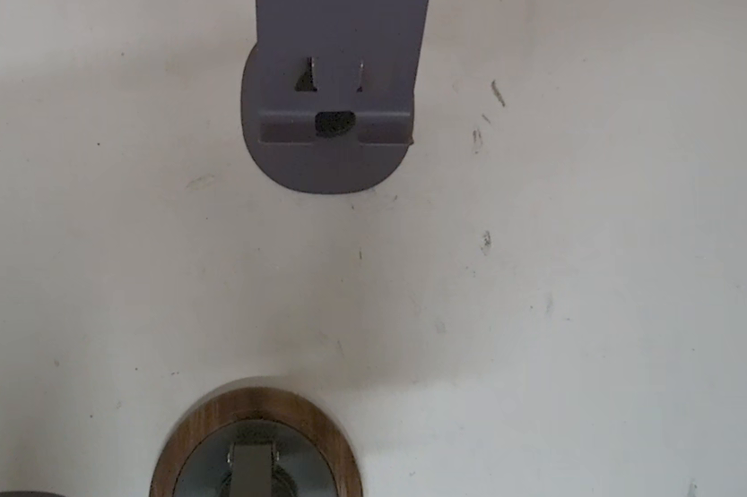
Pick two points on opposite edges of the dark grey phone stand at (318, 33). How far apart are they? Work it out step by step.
True size ≈ 5.7 cm
Edge pixels: (257, 29), (422, 41)
Size in the image = sqrt((422 - 257)^2 + (41 - 29)^2) = 165 px
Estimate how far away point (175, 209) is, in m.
0.28
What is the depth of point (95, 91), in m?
0.28
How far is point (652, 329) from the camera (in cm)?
27.9
